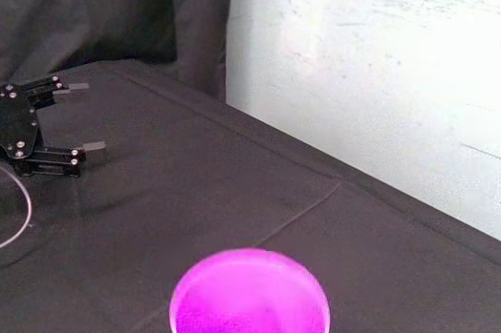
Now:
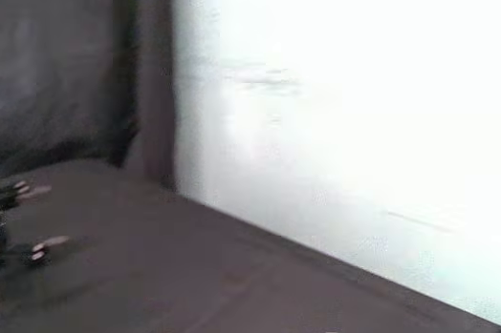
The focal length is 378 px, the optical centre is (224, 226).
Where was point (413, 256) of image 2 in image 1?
[486, 195]
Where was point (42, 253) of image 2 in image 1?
[78, 159]
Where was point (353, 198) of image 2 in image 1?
[425, 123]
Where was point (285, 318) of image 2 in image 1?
[341, 253]
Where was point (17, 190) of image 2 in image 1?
[54, 84]
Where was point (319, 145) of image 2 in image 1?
[396, 55]
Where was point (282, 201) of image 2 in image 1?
[340, 121]
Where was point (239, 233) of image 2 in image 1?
[294, 153]
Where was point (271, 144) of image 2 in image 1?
[336, 52]
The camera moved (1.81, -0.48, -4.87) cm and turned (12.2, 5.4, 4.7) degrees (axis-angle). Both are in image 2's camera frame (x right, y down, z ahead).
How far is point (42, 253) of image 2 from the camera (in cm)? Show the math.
In image 1: (78, 159)
Lens distortion: small
Without the rotation = (78, 159) rotated by (-12.2, -5.4, -4.7) degrees = (35, 253)
Parallax in x = 35 - 42 = -7 px, too small to triangulate
Depth ≈ 35.7 cm
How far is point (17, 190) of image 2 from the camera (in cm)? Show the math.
In image 1: (54, 84)
Lens distortion: small
Without the rotation = (54, 84) rotated by (-12.2, -5.4, -4.7) degrees = (11, 181)
Parallax in y = 181 - 190 = -9 px, too small to triangulate
Depth ≈ 40.1 cm
